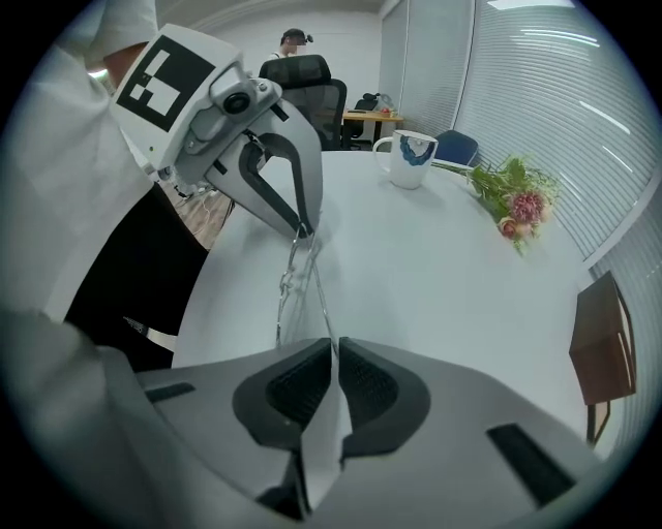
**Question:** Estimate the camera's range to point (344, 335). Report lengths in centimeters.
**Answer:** 12.4

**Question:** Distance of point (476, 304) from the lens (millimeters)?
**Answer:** 133

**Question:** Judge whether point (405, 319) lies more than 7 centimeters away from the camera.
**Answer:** Yes.

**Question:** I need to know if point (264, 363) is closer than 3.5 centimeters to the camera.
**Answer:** No.

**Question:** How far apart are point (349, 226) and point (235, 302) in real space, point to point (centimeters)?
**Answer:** 15.9

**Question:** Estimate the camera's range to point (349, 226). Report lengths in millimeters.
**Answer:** 200

